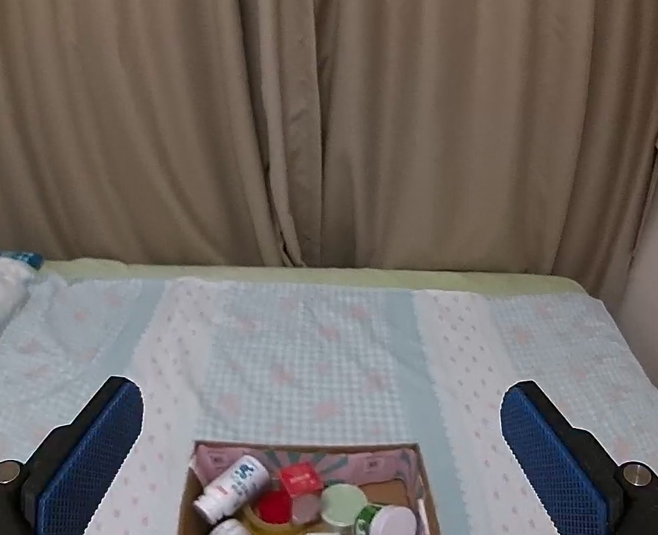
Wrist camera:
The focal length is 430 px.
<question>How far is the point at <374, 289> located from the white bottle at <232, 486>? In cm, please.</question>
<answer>around 58.9 centimeters</answer>
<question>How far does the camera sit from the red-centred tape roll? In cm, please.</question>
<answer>around 51.0 centimeters</answer>
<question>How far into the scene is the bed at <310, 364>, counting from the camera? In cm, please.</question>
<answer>around 79.7 centimeters</answer>
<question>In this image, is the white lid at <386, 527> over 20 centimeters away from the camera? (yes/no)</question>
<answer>yes</answer>
